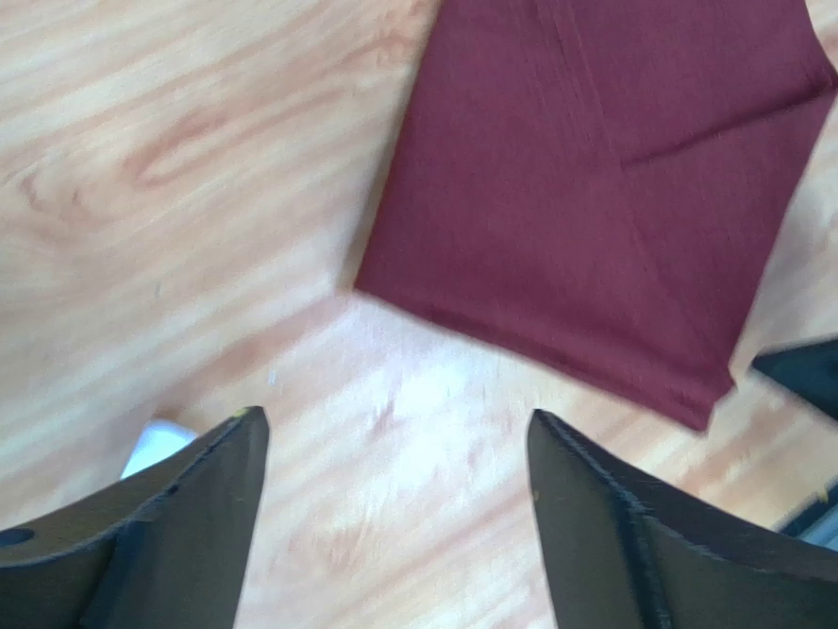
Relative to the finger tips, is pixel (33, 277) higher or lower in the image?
Higher
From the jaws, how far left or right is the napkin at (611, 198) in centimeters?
Right by 11.6 cm
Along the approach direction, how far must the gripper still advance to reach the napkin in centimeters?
19.9 cm
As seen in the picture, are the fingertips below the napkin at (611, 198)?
Yes
